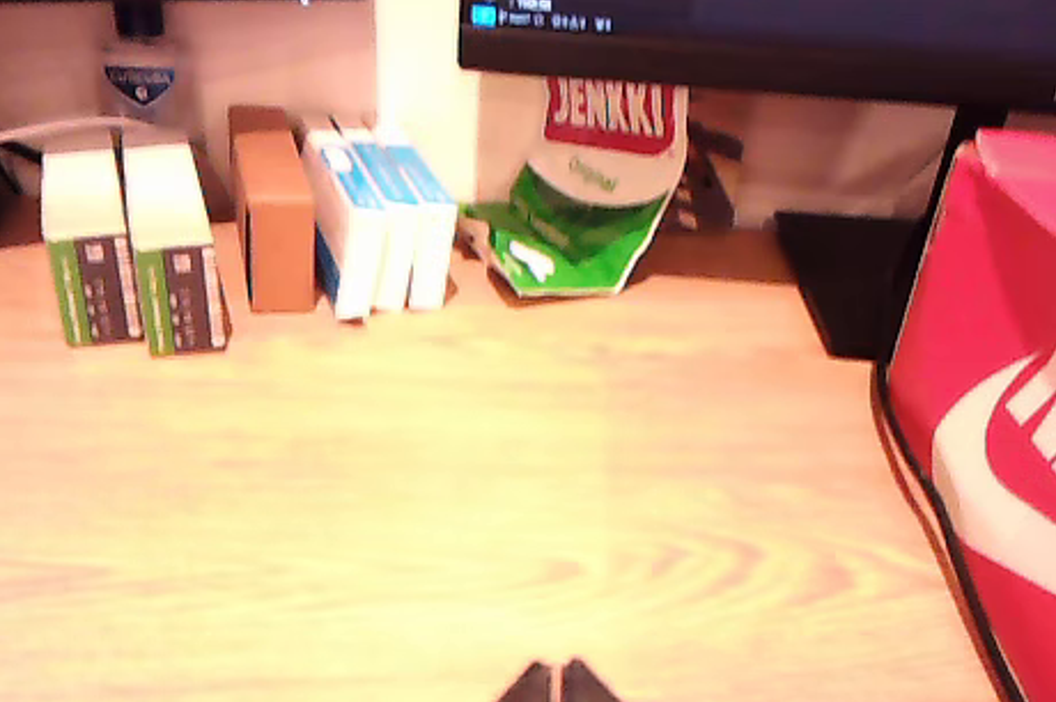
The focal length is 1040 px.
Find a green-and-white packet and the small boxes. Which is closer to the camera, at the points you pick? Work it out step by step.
Green-and-white packet: pixel (579, 200), depth ≈ 56.2 cm
Small boxes: pixel (138, 246), depth ≈ 41.2 cm
Compare the depths: 41.2 < 56.2
Closer to the camera: small boxes
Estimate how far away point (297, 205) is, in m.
0.46
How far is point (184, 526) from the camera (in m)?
0.34
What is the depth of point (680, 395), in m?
0.45
